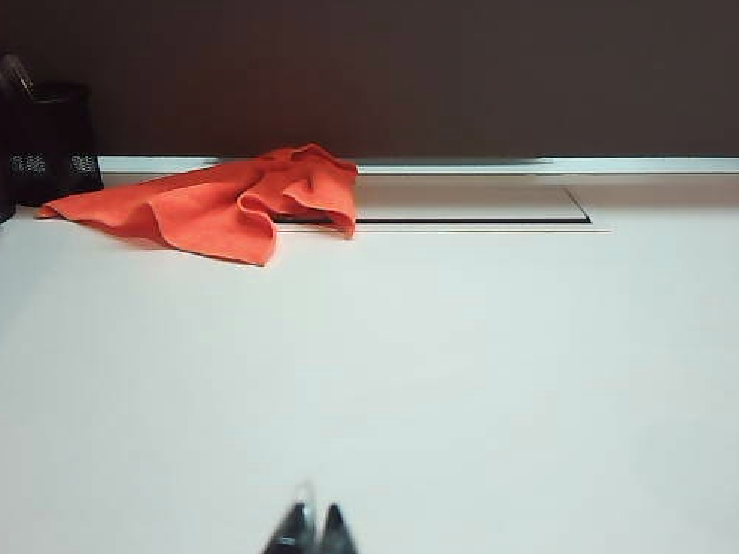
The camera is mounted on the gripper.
The spot at (x=316, y=288) and the dark pen holder @ (x=51, y=142) sit about 31.1 cm from each other.
By my estimate, the dark pen holder @ (x=51, y=142) is 62.7 cm from the camera.
From the lens, the spot at (x=316, y=288) is about 50.4 cm away.
Measured point to point, the spot at (x=501, y=81) and the spot at (x=699, y=523) are 47.3 cm apart.
The spot at (x=17, y=180) sits 63.8 cm from the camera.
The camera's distance to the spot at (x=729, y=155) is greater than its distance to the spot at (x=406, y=399) by 32.3 cm.
